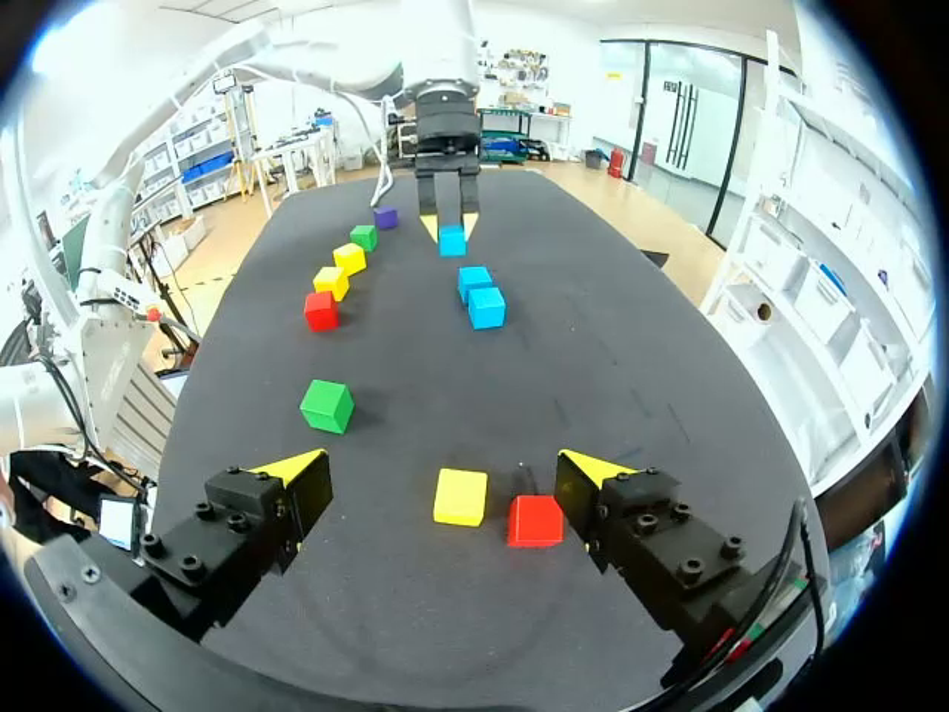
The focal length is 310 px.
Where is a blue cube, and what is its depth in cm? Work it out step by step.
Position in the image: (485, 303)
Edges: (487, 288), (487, 328)
Size in pixels = 328 − 288 = 40 px
Real size ≈ 4.0 cm
Depth = focal length × real size / size in pixels = 310 × 4.0 / 40 = 31.0 cm
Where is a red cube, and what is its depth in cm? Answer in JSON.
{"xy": [536, 525], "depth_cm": 16.1}
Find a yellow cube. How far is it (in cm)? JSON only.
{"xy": [463, 490], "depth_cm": 17.7}
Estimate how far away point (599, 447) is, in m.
0.23
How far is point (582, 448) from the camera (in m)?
0.23
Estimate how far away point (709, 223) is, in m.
2.42
